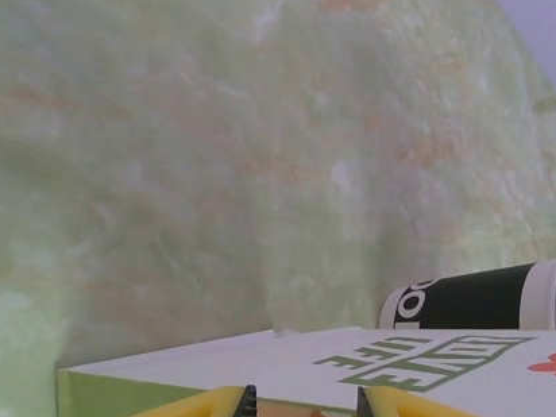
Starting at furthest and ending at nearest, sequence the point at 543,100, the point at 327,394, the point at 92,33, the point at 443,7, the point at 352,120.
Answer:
the point at 543,100, the point at 443,7, the point at 352,120, the point at 92,33, the point at 327,394

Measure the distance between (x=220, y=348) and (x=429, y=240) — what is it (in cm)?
20.9

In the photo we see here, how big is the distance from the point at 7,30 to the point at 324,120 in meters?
0.18

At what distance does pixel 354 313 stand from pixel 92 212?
168 mm

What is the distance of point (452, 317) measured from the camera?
0.29 m

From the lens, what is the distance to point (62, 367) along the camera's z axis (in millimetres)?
195

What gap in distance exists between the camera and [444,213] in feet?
1.33

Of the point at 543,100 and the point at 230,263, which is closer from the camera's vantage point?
the point at 230,263

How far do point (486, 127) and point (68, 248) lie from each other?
0.40 m

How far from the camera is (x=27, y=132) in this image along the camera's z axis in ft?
0.66

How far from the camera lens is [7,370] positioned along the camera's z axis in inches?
7.18

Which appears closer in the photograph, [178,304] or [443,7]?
[178,304]

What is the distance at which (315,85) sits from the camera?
31.9 cm

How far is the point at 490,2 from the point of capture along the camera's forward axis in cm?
53.4

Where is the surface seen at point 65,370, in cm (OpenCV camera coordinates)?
(-7.7, 5.9, 19.4)

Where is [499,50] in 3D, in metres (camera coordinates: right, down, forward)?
(0.228, -0.162, 0.533)

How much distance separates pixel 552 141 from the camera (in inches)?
23.89
